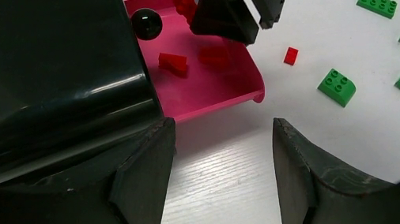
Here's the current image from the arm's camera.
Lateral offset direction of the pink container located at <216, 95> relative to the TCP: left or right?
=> left
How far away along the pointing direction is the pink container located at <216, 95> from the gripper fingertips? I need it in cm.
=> 14.3
